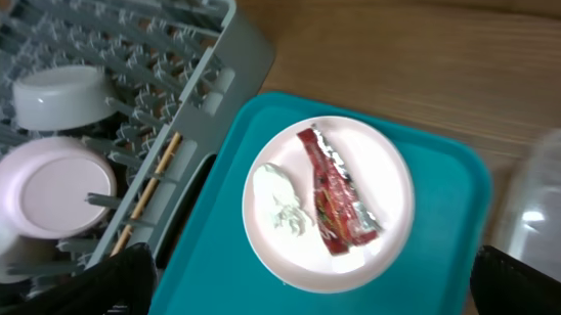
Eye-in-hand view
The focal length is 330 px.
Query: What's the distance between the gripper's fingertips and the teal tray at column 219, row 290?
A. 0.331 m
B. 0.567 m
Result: A. 0.331 m
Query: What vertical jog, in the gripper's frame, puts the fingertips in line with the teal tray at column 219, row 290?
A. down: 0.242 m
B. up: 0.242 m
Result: A. down: 0.242 m
